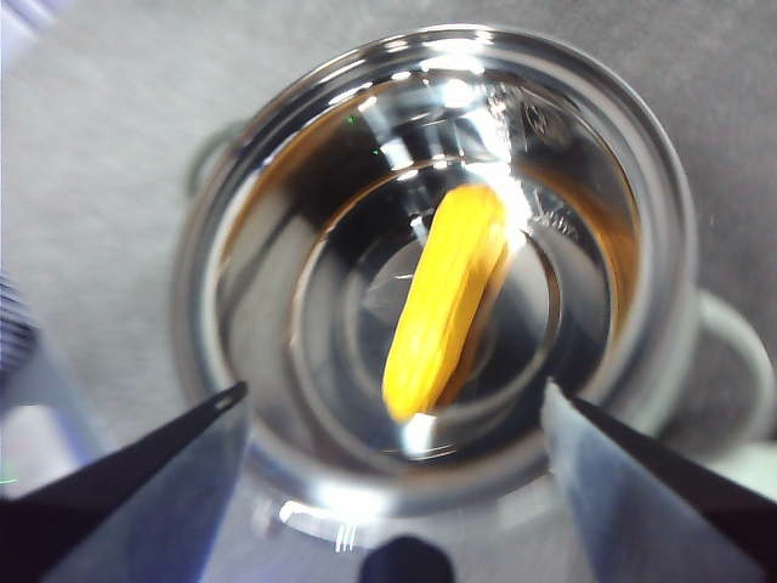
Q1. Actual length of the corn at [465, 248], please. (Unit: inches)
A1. ~5.3 in

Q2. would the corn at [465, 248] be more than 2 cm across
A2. yes

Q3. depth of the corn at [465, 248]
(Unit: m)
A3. ~0.288 m

